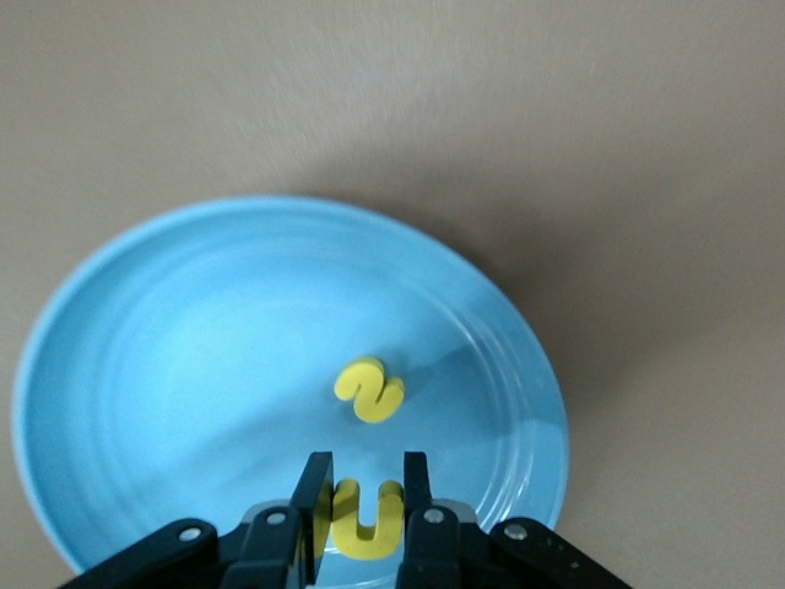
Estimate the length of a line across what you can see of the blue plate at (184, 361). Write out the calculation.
Real span ≈ 17.9 cm
Opposite edges: (15, 397), (540, 348)
Apparent span = √((540 - 15)² + (397 - 348)²) = 527 px
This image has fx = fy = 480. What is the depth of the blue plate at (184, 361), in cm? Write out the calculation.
Distance from the camera = focal length · real span / apparent span = 480 · 17.9 / 527 = 16.3 cm
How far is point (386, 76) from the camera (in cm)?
15.9
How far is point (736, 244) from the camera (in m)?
0.174
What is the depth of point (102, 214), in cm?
17.2
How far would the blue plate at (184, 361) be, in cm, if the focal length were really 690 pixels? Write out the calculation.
Distance from the camera = focal length · real span / apparent span = 690 · 17.9 / 527 = 23.4 cm
